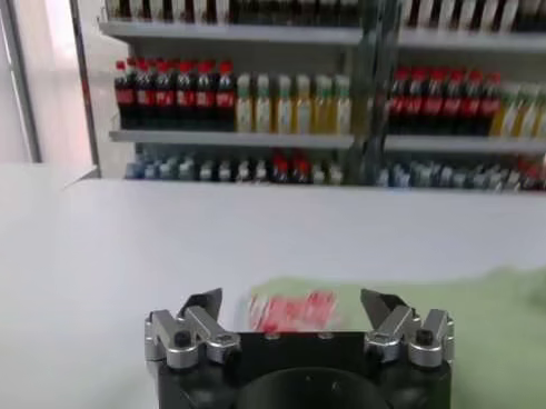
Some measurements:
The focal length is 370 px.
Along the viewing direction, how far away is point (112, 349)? Around 26.5 cm.
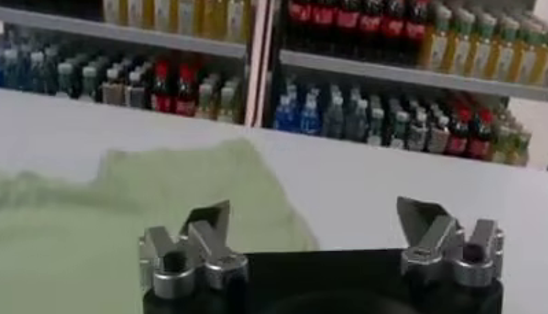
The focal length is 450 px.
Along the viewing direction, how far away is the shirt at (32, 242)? Around 36.7 cm.
